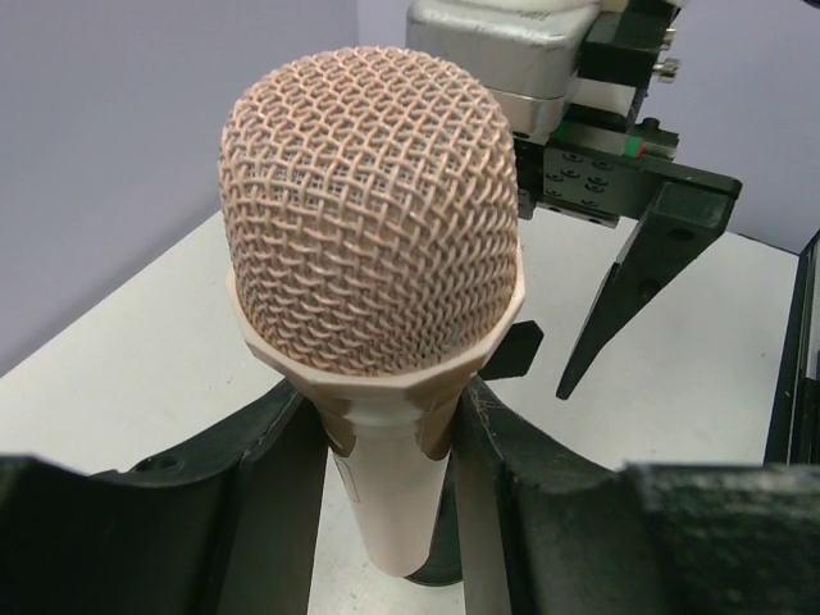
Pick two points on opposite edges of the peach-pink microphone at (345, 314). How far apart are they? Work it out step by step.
True size ~ 4.7 cm
Endpoints: (240, 323), (522, 300)
Size in pixels = sqrt((522 - 240)**2 + (323 - 300)**2) = 283 px
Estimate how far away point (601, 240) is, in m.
0.665
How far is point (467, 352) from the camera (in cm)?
8.2
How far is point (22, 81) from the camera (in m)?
0.436
